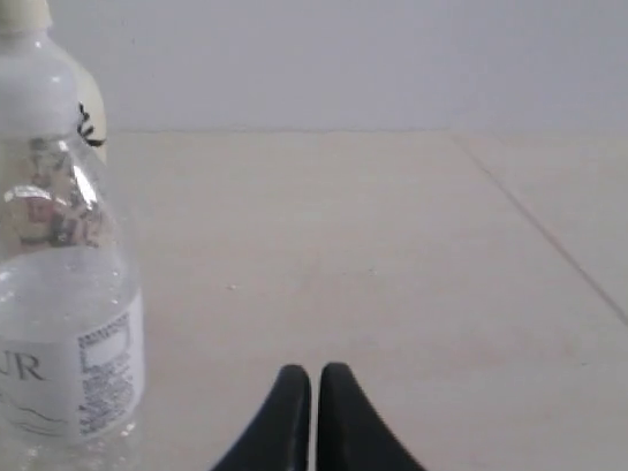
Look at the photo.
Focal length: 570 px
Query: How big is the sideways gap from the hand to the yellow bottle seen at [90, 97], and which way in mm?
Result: 106 mm left
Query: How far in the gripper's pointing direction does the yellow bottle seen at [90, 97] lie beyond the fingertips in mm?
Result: 180 mm
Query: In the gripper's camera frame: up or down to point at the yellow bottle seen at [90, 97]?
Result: up
